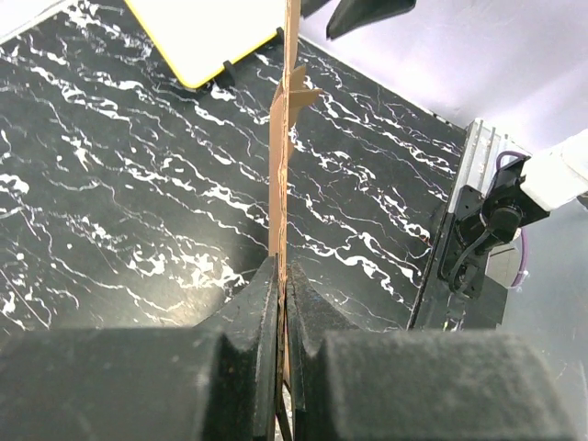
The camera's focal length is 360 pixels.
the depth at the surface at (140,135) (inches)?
19.9 inches.

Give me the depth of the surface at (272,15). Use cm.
63.9 centimetres.

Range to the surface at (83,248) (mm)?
416 millimetres.

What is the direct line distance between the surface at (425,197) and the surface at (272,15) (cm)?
41.9 centimetres.

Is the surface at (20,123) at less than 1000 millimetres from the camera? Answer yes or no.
Yes.

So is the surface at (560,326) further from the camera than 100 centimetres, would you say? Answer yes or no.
No.

